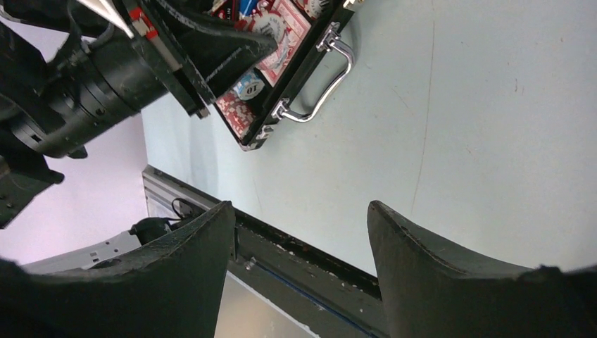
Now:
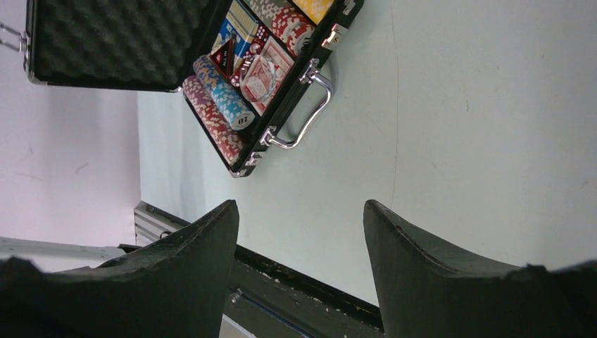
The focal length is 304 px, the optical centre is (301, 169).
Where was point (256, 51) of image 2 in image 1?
[265, 9]
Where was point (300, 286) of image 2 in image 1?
[315, 260]
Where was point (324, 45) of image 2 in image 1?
[346, 6]
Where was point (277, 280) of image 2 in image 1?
[292, 253]
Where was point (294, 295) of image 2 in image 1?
[309, 268]
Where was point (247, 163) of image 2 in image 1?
[258, 137]
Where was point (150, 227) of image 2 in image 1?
[160, 191]
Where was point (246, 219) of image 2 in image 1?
[257, 192]
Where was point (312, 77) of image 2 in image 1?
[331, 45]
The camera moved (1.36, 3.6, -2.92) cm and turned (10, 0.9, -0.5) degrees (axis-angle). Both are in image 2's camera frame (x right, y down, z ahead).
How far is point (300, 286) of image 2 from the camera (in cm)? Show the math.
In image 1: (315, 260)
Lens distortion: small
Corrected for the turn = (315, 260) rotated by (-10, -0.9, 0.5) degrees = (310, 322)
Disparity in y = 322 - 286 = 36 px
Pixels from centre = 322 - 169 = 153 px
Depth = (focal length * move down - pixels from centre * move ahead) / disparity = (304 * 3.6 - 153 * (-2.92)) / 36 = (1094.4 - (-446.76)) / 36 = 1541.16 / 36 = 42.8 cm
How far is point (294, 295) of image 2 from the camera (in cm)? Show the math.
In image 1: (309, 268)
Lens distortion: small
Corrected for the turn = (309, 268) rotated by (-10, -0.9, 0.5) degrees = (303, 331)
Disparity in y = 331 - 295 = 36 px
Pixels from centre = 331 - 169 = 162 px
Depth = (focal length * move down - pixels from centre * move ahead) / disparity = (304 * 3.6 - 162 * (-2.92)) / 36 = (1094.4 - (-473.04)) / 36 = 1567.44 / 36 = 43.5 cm
